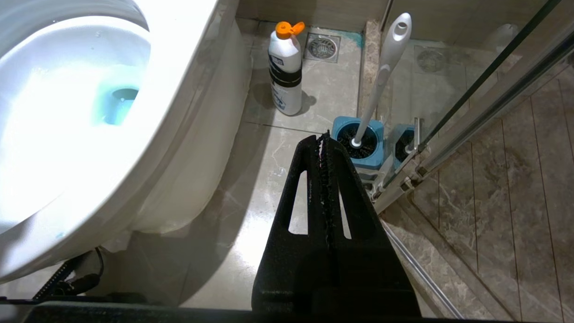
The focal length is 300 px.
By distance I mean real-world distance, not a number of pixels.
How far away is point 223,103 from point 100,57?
0.780 ft

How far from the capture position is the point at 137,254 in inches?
25.18

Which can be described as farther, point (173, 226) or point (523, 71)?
point (173, 226)

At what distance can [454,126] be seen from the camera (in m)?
0.299

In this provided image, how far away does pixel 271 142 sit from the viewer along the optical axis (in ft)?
2.425

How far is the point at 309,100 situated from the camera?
2.580ft

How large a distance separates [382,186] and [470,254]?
0.864 feet

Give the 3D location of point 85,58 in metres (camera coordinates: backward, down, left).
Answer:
(-0.504, -0.174, 0.342)

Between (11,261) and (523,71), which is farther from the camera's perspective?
(11,261)

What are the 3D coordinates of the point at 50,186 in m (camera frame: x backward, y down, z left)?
(-0.441, 0.037, 0.352)

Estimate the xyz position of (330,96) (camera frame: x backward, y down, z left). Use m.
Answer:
(-0.794, -0.171, -0.114)

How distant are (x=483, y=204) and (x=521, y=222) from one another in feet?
0.285

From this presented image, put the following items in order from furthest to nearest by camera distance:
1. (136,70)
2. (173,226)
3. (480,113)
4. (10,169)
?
(173,226), (136,70), (10,169), (480,113)

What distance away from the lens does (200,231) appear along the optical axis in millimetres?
655

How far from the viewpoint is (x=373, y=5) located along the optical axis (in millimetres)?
783

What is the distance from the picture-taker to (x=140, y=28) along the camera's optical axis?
1.501 feet

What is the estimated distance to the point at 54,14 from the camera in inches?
18.01

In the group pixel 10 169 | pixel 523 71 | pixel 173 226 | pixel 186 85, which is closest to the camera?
pixel 523 71

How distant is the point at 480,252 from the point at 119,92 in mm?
784

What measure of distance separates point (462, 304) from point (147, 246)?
0.651 m

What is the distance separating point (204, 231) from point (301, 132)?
32.8cm

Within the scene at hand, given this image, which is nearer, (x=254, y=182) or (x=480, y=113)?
(x=480, y=113)

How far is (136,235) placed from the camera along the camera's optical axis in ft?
2.157
